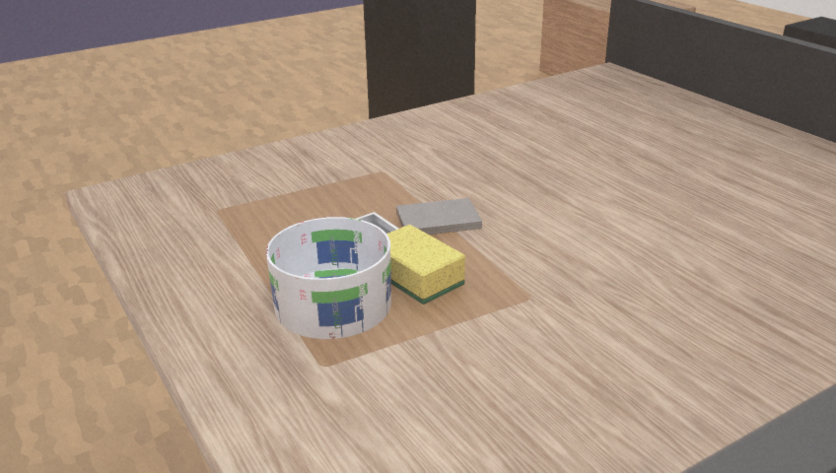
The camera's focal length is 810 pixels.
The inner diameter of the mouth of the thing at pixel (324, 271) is 12.0cm.
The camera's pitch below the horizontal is 30°.
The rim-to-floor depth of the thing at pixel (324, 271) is 6.3cm.
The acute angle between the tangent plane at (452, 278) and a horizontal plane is 89°.
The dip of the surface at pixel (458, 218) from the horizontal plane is 1°.
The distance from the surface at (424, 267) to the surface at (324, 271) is 12.2cm.
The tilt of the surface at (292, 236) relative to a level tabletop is 89°.
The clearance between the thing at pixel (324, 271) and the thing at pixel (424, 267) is 0.7cm.
